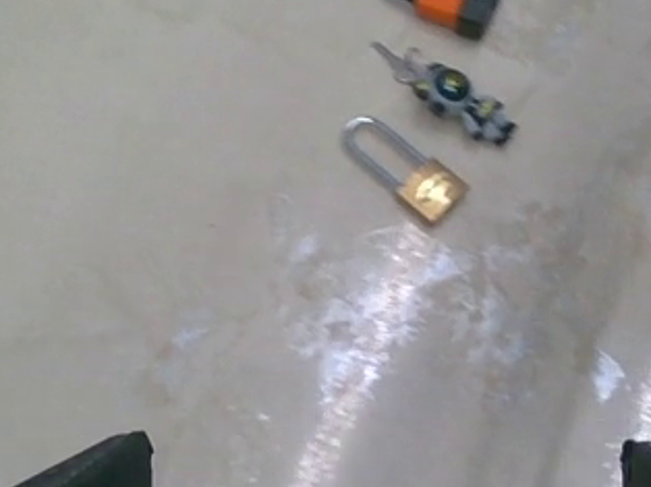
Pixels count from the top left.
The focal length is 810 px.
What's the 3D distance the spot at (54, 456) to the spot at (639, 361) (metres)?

around 0.291 metres

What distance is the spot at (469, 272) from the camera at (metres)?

around 0.419 metres

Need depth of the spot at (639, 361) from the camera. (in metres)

around 0.395 metres

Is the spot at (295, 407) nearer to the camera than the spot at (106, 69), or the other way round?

the spot at (295, 407)

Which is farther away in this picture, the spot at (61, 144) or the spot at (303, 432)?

the spot at (61, 144)

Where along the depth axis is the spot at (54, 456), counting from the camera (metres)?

around 0.391 metres

